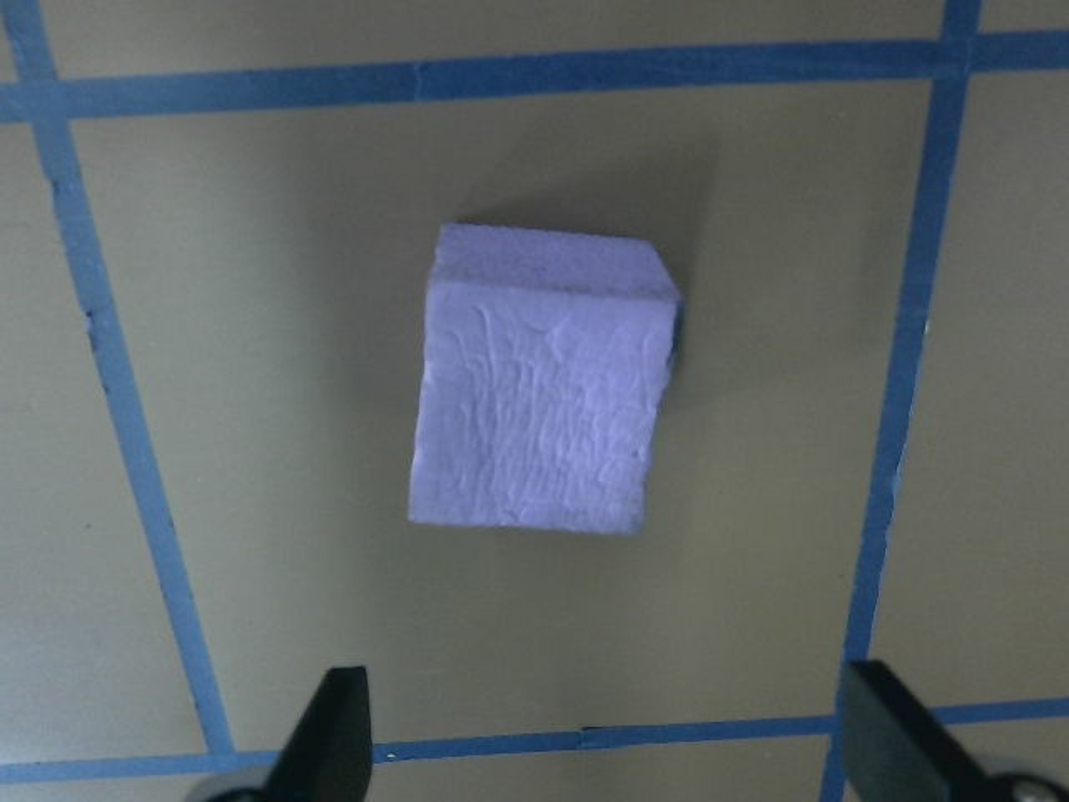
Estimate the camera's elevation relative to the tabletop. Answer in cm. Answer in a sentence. The camera is at 22.0 cm.
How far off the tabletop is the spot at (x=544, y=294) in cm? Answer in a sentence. It's 5.8 cm up.
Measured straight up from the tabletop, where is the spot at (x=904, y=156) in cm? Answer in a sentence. It's 0.0 cm up.
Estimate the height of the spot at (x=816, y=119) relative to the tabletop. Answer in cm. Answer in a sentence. It's 0.0 cm up.
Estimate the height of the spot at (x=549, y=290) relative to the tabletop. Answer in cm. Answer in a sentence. It's 5.7 cm up.
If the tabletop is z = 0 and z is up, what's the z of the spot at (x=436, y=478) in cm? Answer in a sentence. It's 5.8 cm up.
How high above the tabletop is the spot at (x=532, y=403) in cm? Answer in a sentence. Its height is 5.7 cm.
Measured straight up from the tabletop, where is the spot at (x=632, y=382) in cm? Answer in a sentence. Its height is 5.9 cm.
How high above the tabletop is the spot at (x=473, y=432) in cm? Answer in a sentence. Its height is 5.8 cm.
